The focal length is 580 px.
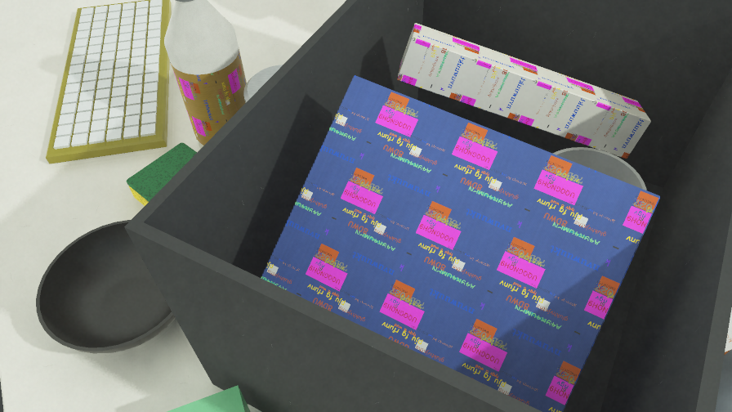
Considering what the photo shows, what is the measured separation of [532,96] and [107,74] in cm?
53.0

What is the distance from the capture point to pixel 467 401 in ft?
0.874

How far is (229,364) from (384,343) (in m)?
0.186

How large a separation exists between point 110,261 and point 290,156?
23.2 centimetres

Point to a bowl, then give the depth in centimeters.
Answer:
(101,294), 54.7 centimeters

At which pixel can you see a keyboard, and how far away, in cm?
(113, 82), 72.3 cm

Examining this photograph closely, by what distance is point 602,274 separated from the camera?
35.2 cm

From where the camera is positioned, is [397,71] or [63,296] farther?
[397,71]

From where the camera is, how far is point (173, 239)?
317mm

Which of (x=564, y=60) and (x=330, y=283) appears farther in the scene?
(x=564, y=60)

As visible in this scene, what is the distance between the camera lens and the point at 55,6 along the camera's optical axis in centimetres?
86.3

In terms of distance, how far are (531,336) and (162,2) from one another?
0.725 m

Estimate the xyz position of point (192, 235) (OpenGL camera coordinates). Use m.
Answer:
(-0.111, -0.018, -0.372)

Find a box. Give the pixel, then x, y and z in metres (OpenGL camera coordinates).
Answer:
(522, 91), at (0.129, 0.094, -0.481)

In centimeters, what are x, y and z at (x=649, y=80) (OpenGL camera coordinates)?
(26.1, 11.6, -54.0)

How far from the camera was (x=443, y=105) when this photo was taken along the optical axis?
2.244ft

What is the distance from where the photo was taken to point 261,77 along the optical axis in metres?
0.576

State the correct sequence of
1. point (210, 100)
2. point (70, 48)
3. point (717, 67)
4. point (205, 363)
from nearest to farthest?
point (205, 363)
point (717, 67)
point (210, 100)
point (70, 48)

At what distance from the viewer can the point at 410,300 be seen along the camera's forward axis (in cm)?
37.6

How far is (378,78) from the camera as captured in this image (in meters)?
0.561
